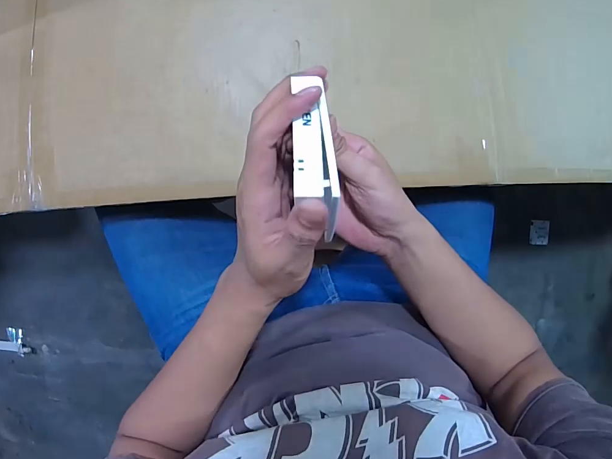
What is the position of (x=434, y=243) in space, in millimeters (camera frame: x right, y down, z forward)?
(122, 13, 342)

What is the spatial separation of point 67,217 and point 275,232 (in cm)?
121.9

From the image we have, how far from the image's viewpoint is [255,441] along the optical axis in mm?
268

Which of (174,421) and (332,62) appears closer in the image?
(174,421)

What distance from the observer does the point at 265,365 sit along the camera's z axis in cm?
36.6

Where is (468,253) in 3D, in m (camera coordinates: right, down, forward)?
(0.227, 0.033, 0.489)

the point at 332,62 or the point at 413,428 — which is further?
the point at 332,62

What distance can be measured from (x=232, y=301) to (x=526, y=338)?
0.325 m

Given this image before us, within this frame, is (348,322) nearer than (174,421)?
No

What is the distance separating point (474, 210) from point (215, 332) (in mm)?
408

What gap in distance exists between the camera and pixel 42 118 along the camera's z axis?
0.395m

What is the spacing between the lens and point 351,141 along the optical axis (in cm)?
32.5

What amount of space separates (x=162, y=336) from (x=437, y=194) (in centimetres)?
41.8

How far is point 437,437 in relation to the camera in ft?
0.809

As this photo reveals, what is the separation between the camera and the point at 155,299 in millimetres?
460

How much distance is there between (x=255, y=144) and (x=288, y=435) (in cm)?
22.1

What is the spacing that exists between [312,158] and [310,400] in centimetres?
21.2

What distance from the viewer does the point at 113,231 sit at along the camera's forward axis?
1.645 ft

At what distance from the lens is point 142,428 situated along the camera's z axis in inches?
12.90

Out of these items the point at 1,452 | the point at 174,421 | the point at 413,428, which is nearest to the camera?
the point at 413,428

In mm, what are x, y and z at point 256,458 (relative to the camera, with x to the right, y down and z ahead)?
(-29, 175, 250)

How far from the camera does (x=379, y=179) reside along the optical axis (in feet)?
1.007

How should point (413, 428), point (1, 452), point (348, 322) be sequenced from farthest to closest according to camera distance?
point (1, 452)
point (348, 322)
point (413, 428)
